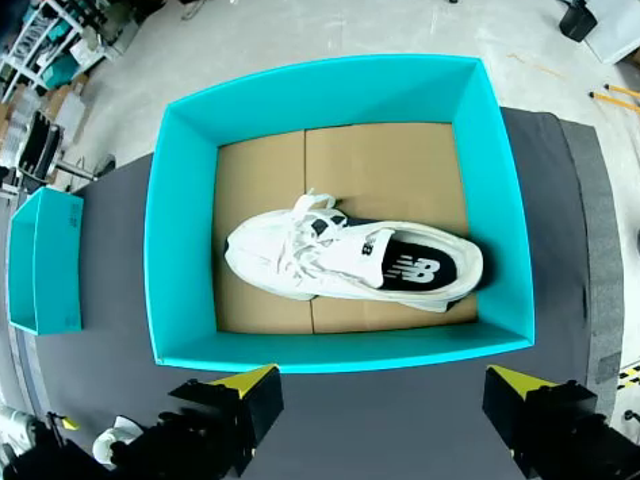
* **farther from lens, the surface at 376,473 or the white shoe at 351,256:** surface at 376,473
* **farther from lens, the surface at 479,108 or the surface at 405,353:** surface at 479,108
* **farther from lens, the surface at 536,75 or the surface at 227,92:** surface at 536,75
* **farther from lens, the surface at 259,231 or the surface at 384,353:** surface at 259,231
* **direct distance the white shoe at 351,256–the surface at 259,231 (mm):** 121
